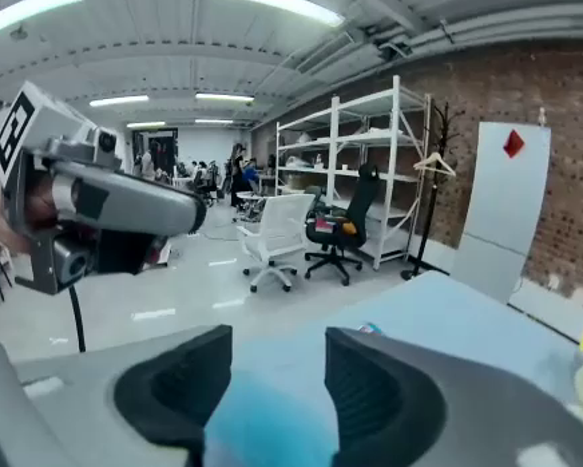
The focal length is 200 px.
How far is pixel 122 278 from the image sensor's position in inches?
66.01

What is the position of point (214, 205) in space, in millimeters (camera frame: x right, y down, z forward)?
(-2045, -747, 5106)

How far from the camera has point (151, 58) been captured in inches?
84.80

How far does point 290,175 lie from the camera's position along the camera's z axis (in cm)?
385.4

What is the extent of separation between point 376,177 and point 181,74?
13.340ft

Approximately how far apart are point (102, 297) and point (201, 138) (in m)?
5.400

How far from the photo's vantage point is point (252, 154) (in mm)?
5957

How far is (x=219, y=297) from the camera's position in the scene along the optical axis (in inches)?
64.80

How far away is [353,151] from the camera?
10.016 feet

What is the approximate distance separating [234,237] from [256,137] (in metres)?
4.139

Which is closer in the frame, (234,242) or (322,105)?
(234,242)

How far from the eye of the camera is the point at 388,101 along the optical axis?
1.852m

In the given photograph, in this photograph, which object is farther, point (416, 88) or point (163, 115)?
point (163, 115)

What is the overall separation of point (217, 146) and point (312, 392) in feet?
21.207

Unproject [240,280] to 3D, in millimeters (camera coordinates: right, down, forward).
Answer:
(-507, 467, 1931)

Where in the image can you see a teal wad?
(268, 450)

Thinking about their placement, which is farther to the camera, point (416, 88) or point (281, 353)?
point (416, 88)

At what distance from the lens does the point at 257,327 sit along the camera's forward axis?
1.366 meters
